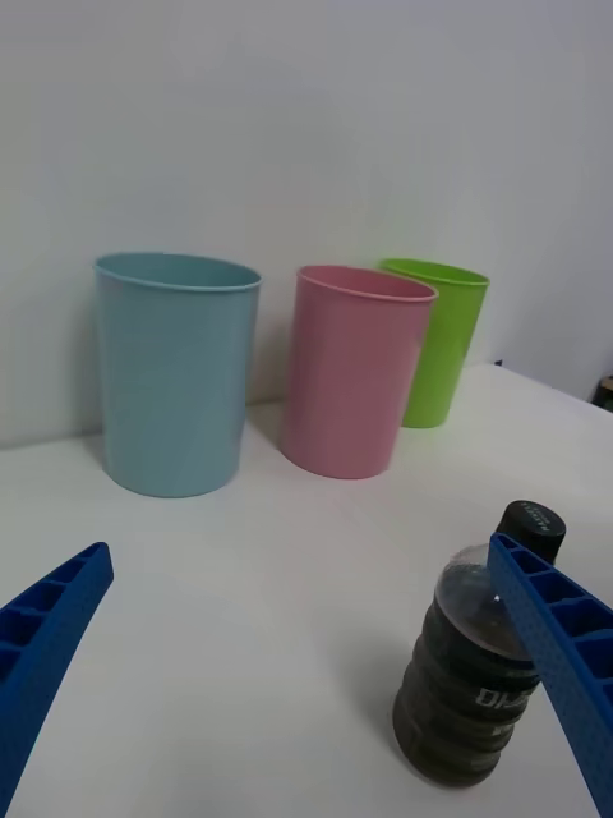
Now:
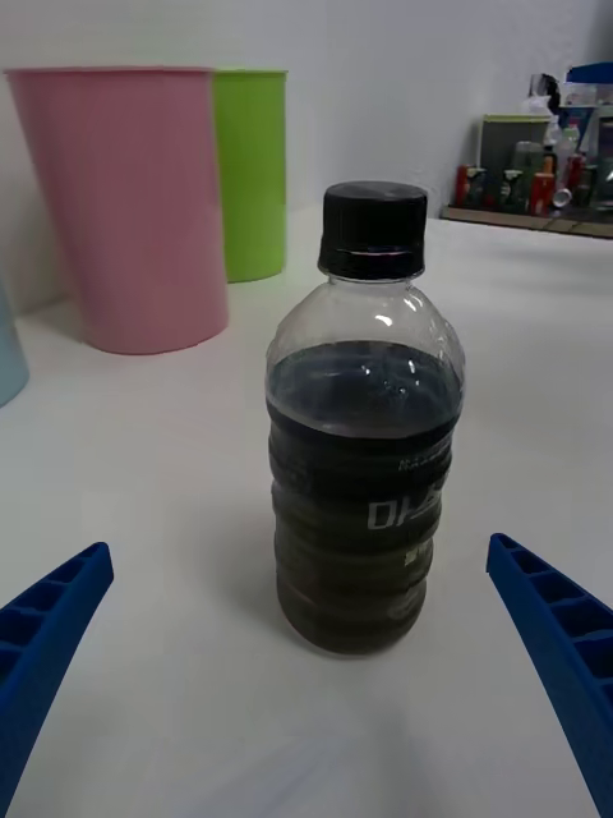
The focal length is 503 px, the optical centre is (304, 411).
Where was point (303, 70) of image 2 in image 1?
[503, 256]
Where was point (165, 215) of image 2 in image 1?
[372, 387]
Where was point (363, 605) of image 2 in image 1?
[455, 750]
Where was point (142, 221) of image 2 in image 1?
[355, 388]
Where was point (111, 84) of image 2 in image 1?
[368, 304]
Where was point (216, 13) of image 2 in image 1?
[445, 216]
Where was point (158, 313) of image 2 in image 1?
[343, 450]
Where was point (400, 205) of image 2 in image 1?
[546, 538]
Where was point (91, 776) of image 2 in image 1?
[259, 786]
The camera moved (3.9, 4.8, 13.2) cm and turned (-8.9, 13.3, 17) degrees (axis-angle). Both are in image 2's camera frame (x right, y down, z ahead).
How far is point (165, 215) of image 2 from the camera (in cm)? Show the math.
In image 1: (372, 387)
Lens distortion: small
Without the rotation = (372, 387) rotated by (8.9, -13.3, -17) degrees = (234, 307)
Disparity in y = 307 − 215 = 92 px
Pixels from centre = 307 − 411 = -104 px
Depth = (focal length × move down − pixels from centre × move ahead) / disparity = (503 × 4.8 − (-104) × 13.2) / 92 = (2414.4 − (-1372.8)) / 92 = 3787.2 / 92 = 41.2 cm
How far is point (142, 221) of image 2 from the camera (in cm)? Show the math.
In image 1: (355, 388)
Lens distortion: small
Without the rotation = (355, 388) rotated by (8.9, -13.3, -17) degrees = (218, 312)
Disparity in y = 312 − 221 = 91 px
Pixels from centre = 312 − 411 = -99 px
Depth = (focal length × move down − pixels from centre × move ahead) / disparity = (503 × 4.8 − (-99) × 13.2) / 91 = (2414.4 − (-1306.8)) / 91 = 3721.2 / 91 = 40.9 cm
